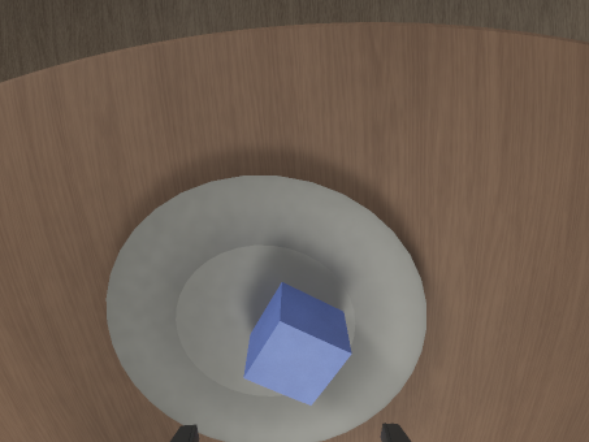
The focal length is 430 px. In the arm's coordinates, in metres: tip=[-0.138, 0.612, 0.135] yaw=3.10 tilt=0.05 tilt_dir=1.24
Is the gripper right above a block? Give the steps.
Block: pixel (297, 345)
Where the gripper would land: (291, 282)
Gap right in the picture: about 0.003 m
Gap up in the picture: about -0.015 m
Picture right, in the arm's axes = (cos(yaw), sin(yaw)) = (cos(3.10), sin(3.10)) = (-0.999, 0.042)
Picture up, in the arm's axes = (-sin(yaw), cos(yaw)) = (-0.042, -0.999)
Move = gap right * picture right + gap up * picture up = 0.003 * (-0.999, 0.042) + (-0.015) * (-0.042, -0.999) = (-0.002, 0.015) m
New position = tip + move = (-0.138, 0.612) + (-0.002, 0.015) = (-0.140, 0.627) m
Distance to move = sqrt((-0.002)^2 + 0.015^2) = 0.015 m
Lined up (within 0.02 m)? 0.015 < 0.02, so yes
